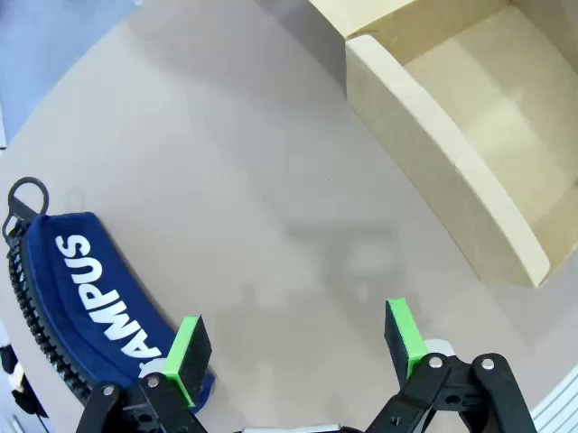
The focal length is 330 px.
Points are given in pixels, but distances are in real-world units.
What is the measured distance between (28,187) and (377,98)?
390mm

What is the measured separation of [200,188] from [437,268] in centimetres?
20.3

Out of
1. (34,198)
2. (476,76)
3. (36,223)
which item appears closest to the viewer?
(36,223)

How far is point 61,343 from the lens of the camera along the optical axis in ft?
0.55

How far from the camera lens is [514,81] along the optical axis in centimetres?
23.7

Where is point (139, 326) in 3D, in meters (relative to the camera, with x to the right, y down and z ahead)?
(-0.121, 0.084, 0.236)

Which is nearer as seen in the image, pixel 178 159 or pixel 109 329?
pixel 109 329

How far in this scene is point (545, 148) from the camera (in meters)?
0.23

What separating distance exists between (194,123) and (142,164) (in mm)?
63

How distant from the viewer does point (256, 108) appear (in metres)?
0.27

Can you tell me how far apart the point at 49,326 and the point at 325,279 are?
0.669 ft

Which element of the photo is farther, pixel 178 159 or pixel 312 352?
pixel 178 159

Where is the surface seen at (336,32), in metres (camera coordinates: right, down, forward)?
(0.043, -0.176, 0.267)

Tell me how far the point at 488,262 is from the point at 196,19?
35.2cm

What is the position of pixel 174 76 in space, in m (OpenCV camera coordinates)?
(-0.113, -0.143, 0.287)

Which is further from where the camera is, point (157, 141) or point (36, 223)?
point (157, 141)

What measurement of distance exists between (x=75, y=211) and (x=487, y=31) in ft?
1.50

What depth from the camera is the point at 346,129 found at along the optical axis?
0.838 ft

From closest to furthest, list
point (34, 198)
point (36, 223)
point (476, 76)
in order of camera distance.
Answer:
point (36, 223), point (476, 76), point (34, 198)

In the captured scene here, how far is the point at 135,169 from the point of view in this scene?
0.28 m

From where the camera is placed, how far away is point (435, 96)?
0.813 ft

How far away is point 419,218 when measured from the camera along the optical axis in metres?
0.24

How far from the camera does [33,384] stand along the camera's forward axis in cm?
27.8
